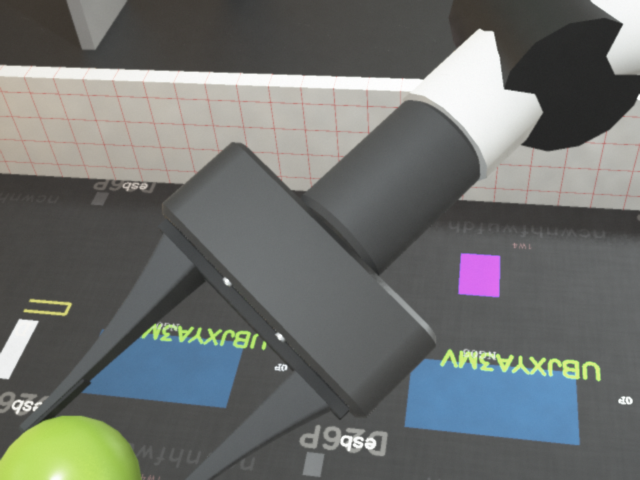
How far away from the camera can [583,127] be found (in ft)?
1.29

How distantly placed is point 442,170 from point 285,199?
0.07 meters

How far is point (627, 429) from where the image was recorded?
0.69 metres

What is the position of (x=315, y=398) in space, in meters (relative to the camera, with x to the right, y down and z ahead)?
(-0.002, 0.066, 0.344)

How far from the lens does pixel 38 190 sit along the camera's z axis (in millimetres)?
974

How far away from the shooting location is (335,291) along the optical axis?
0.35 metres

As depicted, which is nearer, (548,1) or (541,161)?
(548,1)

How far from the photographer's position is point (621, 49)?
1.190 ft

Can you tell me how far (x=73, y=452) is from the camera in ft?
1.07

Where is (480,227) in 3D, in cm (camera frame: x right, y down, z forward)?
(17.1, -1.3, 87.6)

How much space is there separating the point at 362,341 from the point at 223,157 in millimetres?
105

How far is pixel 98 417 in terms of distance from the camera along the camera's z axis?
0.74 m

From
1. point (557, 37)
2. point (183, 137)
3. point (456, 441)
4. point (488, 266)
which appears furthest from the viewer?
point (183, 137)

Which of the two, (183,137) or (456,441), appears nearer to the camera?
(456,441)

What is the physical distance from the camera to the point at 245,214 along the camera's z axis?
36.5cm

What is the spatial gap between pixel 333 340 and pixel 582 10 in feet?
0.59

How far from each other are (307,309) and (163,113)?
588 millimetres

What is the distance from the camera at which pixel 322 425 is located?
0.72m

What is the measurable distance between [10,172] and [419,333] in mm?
782

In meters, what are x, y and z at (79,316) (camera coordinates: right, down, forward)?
(-0.242, 0.077, 0.829)

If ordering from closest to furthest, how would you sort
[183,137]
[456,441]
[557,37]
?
[557,37] < [456,441] < [183,137]

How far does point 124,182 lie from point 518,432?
53.7 centimetres

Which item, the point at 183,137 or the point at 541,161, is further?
the point at 183,137
